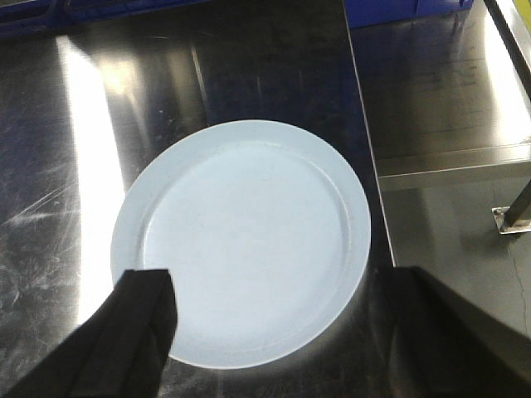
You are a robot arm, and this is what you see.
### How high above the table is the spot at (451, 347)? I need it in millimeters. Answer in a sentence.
It's 183 mm up.

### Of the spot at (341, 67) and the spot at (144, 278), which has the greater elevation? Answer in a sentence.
The spot at (144, 278) is higher.

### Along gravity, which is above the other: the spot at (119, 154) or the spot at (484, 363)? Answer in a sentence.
The spot at (484, 363) is higher.

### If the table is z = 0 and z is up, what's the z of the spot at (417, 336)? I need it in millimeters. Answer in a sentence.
It's 182 mm up.

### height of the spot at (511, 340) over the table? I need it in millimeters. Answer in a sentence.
Its height is 189 mm.

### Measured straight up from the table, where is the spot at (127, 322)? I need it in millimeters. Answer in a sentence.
It's 190 mm up.

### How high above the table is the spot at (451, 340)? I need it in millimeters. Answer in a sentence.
Its height is 182 mm.

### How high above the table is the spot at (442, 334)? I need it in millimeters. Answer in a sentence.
Its height is 181 mm.

